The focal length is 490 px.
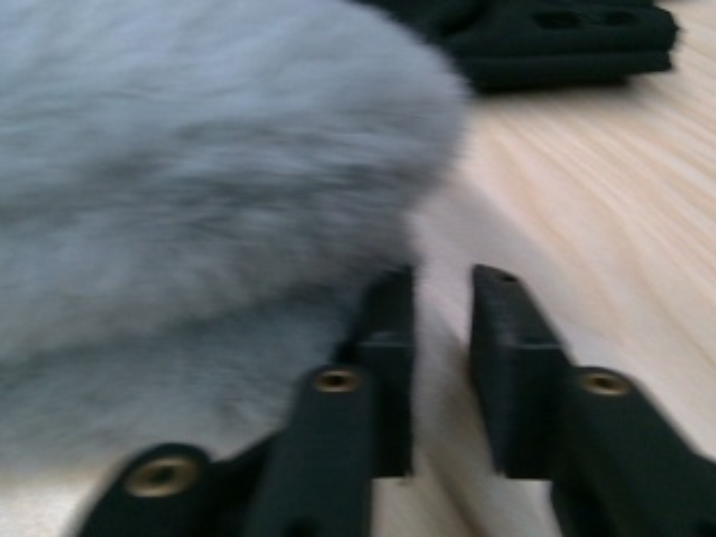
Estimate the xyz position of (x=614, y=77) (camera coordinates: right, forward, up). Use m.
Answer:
(0.086, 0.156, 0.064)

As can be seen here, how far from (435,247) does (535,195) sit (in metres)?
0.034

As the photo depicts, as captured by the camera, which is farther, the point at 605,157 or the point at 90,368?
the point at 605,157

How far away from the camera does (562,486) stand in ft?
0.221

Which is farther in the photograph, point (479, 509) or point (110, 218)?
point (479, 509)

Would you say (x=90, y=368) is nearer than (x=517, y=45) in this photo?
Yes

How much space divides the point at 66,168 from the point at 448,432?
87 mm

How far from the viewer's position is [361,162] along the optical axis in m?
0.073

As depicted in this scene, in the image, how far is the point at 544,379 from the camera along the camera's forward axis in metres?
0.068

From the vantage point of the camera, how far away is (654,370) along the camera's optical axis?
0.112 metres

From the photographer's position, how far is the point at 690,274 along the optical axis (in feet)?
0.404

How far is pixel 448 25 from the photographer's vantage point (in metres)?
0.149

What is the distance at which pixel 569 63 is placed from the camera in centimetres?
14.1

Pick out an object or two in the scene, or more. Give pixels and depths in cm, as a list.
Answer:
- fleece (144, 168): 6.6 cm

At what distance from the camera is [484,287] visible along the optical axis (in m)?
0.086

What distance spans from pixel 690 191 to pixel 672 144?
0.058 feet

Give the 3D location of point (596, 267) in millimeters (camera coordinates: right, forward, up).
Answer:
(64, 126, 0)

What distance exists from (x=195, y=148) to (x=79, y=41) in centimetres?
1.9
